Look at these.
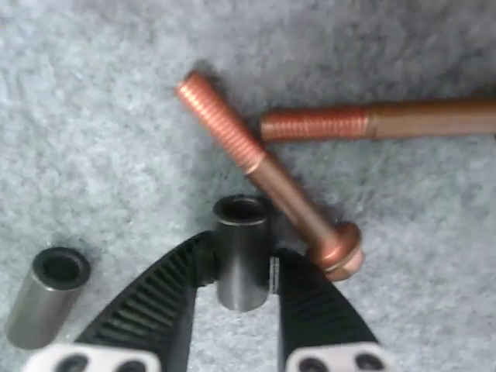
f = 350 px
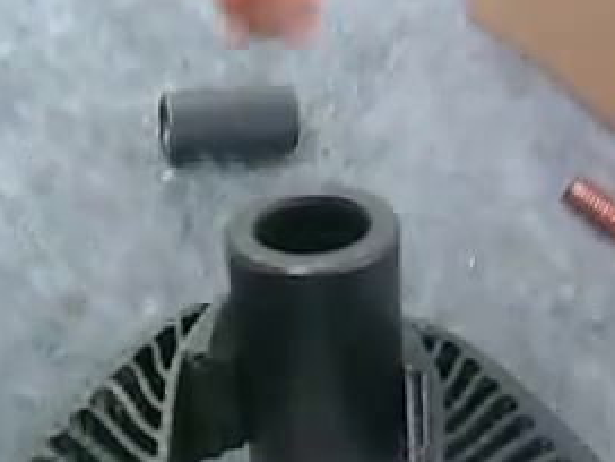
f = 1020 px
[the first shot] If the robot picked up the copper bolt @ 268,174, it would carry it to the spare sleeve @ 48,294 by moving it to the left in the frame.
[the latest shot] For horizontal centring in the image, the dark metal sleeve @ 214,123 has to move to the right.
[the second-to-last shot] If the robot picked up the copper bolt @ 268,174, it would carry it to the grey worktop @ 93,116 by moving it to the left in the frame.
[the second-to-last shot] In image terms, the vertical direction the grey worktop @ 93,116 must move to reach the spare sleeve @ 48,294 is down.
